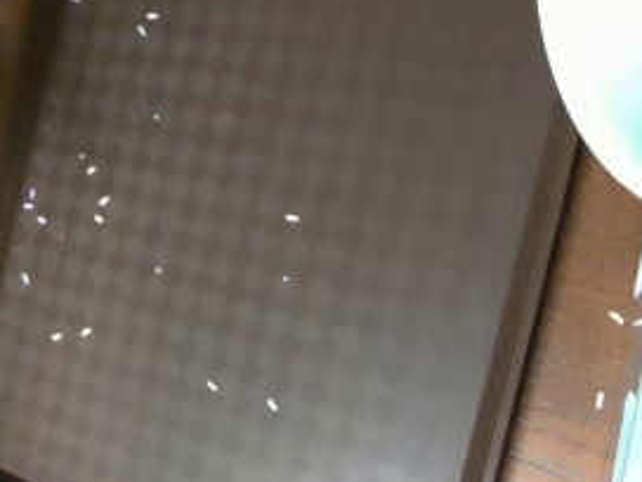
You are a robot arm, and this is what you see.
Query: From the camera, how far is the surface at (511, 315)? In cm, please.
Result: Roughly 31.9 cm from the viewpoint.
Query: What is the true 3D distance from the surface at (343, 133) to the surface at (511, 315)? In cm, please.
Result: It's about 11.3 cm.
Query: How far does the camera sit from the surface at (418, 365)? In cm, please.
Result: Its depth is about 33.1 cm.
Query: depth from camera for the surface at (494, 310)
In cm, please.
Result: I'd say 32.2 cm.
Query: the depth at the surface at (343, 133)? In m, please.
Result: That's 0.358 m.
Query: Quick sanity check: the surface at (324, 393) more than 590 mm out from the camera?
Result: No.
